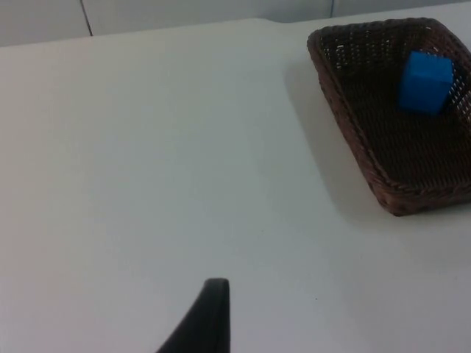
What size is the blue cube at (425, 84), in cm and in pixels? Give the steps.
Real size ≈ 6.9 cm
Edges: (420, 112), (432, 55)
Apparent size = √((432 - 420)² + (112 - 55)²) = 58 px
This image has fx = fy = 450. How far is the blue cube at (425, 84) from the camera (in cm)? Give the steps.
Depth = focal length · real size / apparent size = 450 · 6.9 / 58 = 53.5 cm
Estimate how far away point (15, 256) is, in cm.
45.9
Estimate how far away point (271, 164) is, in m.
0.536
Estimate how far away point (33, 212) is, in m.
0.494
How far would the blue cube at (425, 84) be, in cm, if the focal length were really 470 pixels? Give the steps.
Depth = focal length · real size / apparent size = 470 · 6.9 / 58 = 55.9 cm
